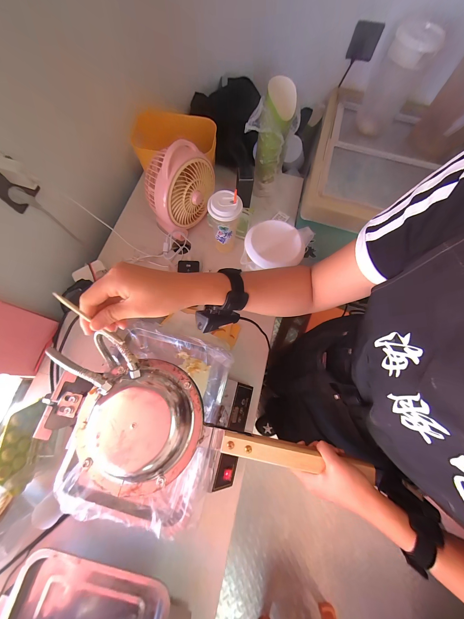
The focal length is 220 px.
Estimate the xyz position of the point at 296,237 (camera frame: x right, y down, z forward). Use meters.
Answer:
(0.142, -0.159, 0.487)

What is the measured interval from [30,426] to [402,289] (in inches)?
27.41

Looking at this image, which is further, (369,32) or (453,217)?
(369,32)

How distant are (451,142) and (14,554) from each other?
1.67 m

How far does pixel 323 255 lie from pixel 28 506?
1137 mm

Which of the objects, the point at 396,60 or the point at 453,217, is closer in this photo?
the point at 453,217

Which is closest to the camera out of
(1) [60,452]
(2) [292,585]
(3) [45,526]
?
(3) [45,526]

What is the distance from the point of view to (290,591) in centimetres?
109.3

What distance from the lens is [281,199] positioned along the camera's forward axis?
79.6 cm

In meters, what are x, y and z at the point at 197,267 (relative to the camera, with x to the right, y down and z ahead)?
(-0.109, -0.132, 0.693)

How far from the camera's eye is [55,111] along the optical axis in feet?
2.31

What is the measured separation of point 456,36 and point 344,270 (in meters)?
0.86

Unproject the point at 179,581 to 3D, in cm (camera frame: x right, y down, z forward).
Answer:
(-11.6, 60.1, 48.7)

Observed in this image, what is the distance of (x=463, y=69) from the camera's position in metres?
0.64

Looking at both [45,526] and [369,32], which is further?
[369,32]

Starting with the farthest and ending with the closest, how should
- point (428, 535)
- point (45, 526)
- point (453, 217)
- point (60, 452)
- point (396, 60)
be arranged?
point (396, 60)
point (60, 452)
point (45, 526)
point (428, 535)
point (453, 217)

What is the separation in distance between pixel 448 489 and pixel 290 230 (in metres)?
0.45

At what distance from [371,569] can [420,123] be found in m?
2.00

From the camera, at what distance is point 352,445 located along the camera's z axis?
402mm

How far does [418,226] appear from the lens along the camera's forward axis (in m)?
0.21

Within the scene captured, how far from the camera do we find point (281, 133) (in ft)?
2.00

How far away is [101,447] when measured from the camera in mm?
313

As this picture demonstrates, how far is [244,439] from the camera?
0.34 metres
